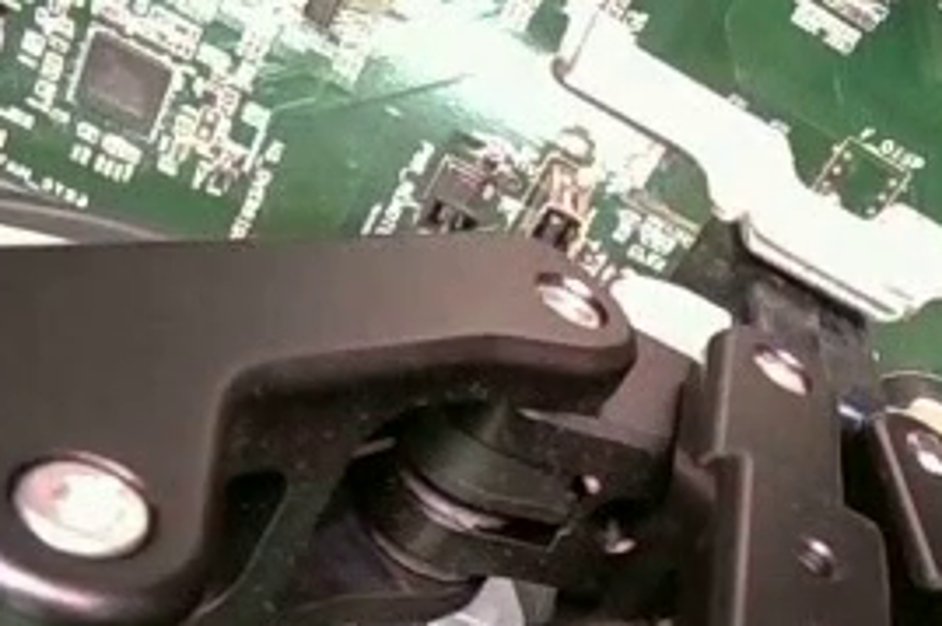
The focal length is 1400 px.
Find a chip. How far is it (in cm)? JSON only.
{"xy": [124, 85], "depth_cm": 18.4}
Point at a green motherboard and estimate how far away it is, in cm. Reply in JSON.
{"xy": [271, 5], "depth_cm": 17.7}
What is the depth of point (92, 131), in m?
0.19
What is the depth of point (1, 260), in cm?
8.5
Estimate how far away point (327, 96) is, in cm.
18.5
